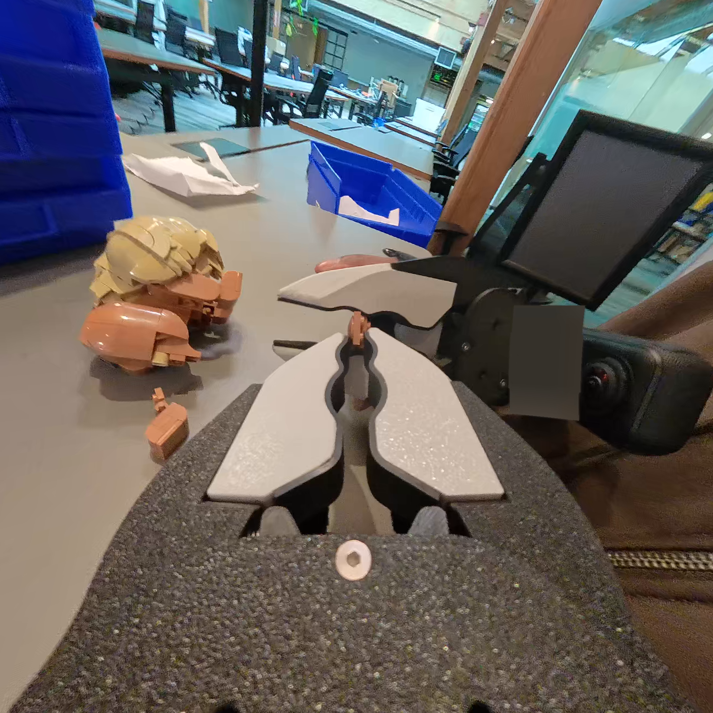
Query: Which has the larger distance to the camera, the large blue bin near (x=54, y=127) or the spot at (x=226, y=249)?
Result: spot at (x=226, y=249)
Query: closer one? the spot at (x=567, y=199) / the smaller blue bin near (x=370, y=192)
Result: spot at (x=567, y=199)
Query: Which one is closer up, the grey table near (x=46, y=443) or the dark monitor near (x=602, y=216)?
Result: grey table
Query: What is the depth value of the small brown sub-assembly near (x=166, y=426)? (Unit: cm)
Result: 15.8
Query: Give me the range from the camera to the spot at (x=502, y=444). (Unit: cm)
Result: 7.5
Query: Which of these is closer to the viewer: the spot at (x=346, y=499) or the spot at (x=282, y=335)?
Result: spot at (x=346, y=499)
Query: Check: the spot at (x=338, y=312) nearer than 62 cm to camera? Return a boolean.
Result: True
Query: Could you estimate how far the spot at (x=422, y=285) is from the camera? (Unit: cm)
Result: 15.5
